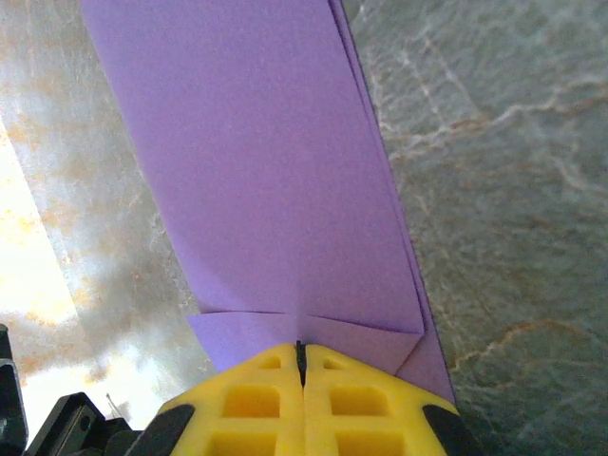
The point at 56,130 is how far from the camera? about 9.9 inches
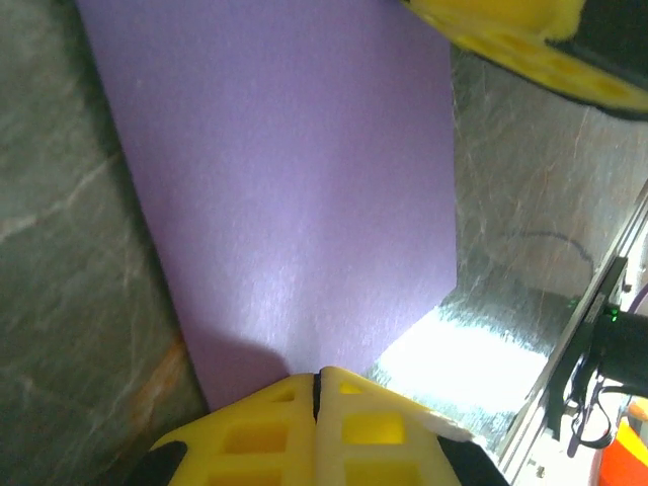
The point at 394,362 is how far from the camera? about 4.8 inches
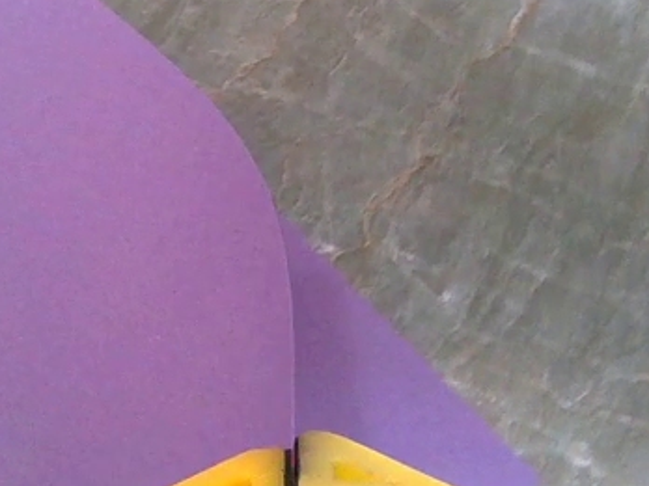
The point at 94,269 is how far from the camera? about 7.1 inches
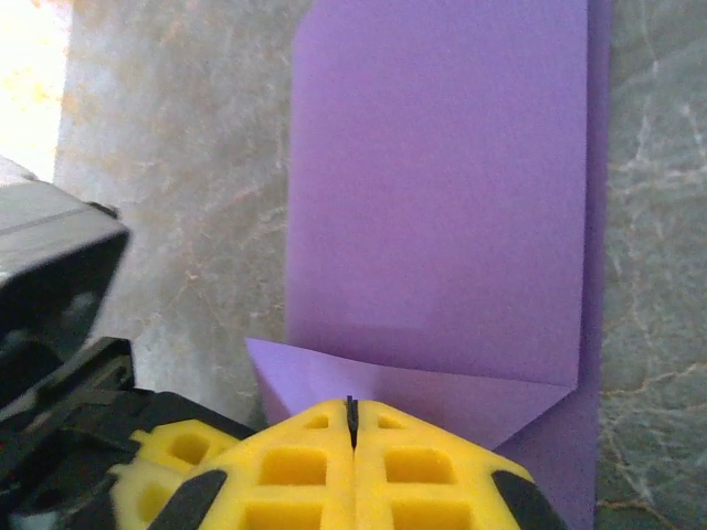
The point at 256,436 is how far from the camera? about 2.9 inches
